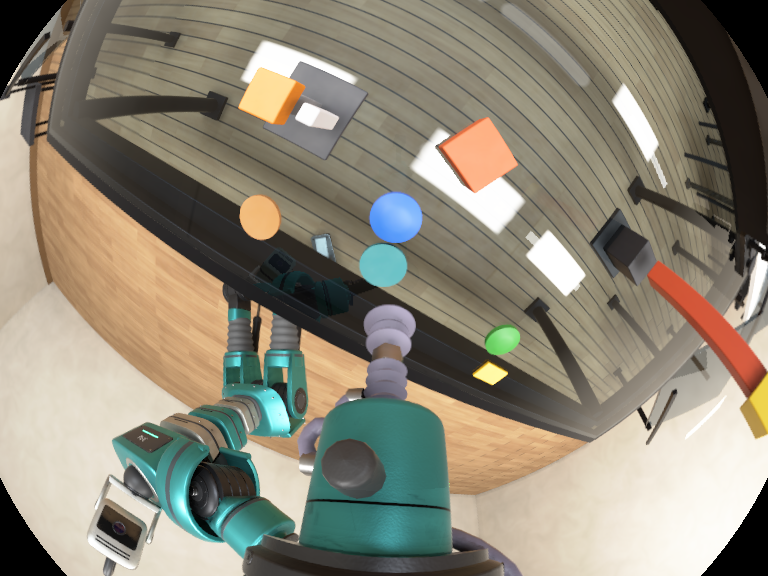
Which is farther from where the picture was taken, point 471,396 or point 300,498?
point 300,498

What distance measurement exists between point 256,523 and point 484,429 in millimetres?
2375

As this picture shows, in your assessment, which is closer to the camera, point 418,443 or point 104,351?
point 418,443

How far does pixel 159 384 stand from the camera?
221.8 centimetres

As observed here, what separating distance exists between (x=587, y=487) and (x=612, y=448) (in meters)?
0.66

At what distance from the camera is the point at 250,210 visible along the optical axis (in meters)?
0.29

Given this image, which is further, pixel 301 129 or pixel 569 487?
pixel 569 487

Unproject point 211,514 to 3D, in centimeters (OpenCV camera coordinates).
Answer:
(-23.7, 31.1, 19.8)

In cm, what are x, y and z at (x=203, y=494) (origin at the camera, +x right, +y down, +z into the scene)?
(-24.9, 28.5, 21.1)

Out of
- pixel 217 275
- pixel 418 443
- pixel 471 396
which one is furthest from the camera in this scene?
pixel 471 396

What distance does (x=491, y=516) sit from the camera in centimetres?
300.6

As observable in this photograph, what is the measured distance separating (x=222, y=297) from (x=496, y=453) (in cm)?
315.0

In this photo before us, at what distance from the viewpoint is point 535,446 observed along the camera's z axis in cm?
235.6

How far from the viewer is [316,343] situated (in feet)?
4.98

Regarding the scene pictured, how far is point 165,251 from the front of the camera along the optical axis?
1.23m

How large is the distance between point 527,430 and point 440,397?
1.30 m

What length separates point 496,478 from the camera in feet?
9.90

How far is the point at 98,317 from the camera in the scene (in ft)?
5.68

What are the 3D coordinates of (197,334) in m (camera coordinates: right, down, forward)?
(-1.426, 0.355, 1.595)

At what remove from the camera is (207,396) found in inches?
83.06

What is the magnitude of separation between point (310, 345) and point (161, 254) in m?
1.19

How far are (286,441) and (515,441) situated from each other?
8.391 feet

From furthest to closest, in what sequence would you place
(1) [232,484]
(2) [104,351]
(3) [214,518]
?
1. (2) [104,351]
2. (1) [232,484]
3. (3) [214,518]
